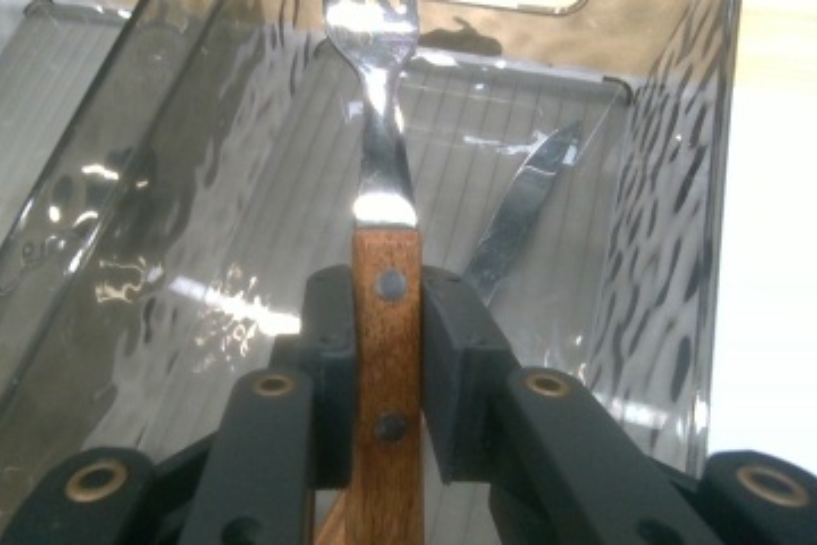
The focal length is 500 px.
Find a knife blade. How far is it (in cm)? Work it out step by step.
Position in the image: (523, 214)
Edges: (507, 197), (538, 216)
Size in pixels = √((538 − 507)² + (216 − 197)²) = 36 px
Physical size ≈ 1.5 cm
Depth = focal length × physical size / size in pixels = 500 × 1.5 / 36 = 20.8 cm
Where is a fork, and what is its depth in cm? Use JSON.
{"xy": [386, 228], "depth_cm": 9.4}
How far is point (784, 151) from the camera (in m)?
0.20
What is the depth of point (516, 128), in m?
0.22
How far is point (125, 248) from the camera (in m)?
0.15
